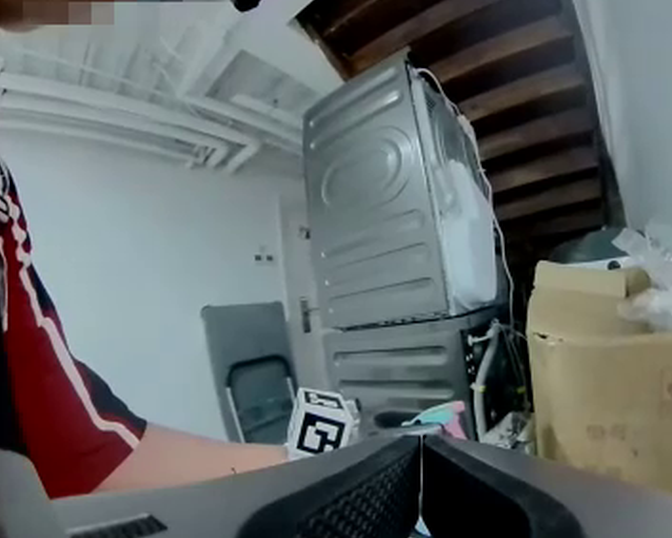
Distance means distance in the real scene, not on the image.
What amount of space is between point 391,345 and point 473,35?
1.540m

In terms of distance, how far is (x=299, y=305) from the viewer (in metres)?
2.674

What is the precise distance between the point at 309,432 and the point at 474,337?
1.644 ft

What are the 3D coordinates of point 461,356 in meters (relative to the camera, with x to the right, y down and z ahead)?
(0.296, 0.215, 0.626)

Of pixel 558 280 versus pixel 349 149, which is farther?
pixel 349 149

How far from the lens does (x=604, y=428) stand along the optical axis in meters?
0.218

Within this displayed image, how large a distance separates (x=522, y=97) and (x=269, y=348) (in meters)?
2.322

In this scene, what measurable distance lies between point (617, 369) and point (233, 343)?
2.149 metres

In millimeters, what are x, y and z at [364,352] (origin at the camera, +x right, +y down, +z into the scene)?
(79, 253, 851)

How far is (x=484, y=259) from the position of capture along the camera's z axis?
738 mm

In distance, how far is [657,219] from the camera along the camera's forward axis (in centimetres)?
73.5

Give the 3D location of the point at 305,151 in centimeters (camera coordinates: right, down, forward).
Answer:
(-12.6, -43.5, 107.4)

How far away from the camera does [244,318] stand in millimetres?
2158

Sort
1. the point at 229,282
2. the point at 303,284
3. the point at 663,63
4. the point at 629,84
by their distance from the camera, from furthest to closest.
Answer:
the point at 303,284
the point at 229,282
the point at 629,84
the point at 663,63

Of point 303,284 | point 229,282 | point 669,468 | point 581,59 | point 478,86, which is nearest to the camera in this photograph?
point 669,468

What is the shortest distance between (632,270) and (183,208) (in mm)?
2614

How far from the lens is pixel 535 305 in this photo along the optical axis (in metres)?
0.502

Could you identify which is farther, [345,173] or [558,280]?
[345,173]

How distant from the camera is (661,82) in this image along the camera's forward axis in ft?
1.448

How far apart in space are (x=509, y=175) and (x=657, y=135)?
1.049 metres

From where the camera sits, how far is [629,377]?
0.658 ft

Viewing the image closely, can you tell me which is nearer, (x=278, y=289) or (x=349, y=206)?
(x=349, y=206)

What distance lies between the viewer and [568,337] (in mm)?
279
